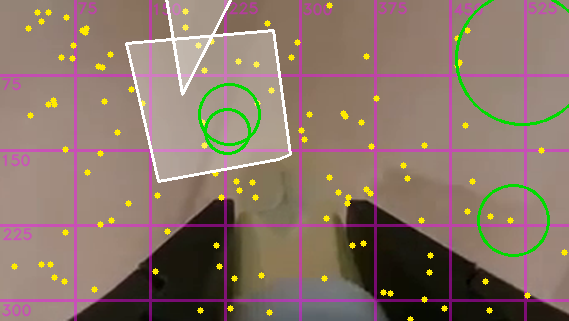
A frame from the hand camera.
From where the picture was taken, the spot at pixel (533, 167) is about 6.4 in away.
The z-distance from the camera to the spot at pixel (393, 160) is 6.2 in.
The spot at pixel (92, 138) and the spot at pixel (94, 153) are 0.2 in apart.
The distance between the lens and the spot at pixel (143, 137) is 5.8 in.
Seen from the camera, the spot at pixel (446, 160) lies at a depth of 6.3 in.
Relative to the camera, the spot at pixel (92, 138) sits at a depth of 5.8 in.
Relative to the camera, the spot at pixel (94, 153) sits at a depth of 5.9 in.
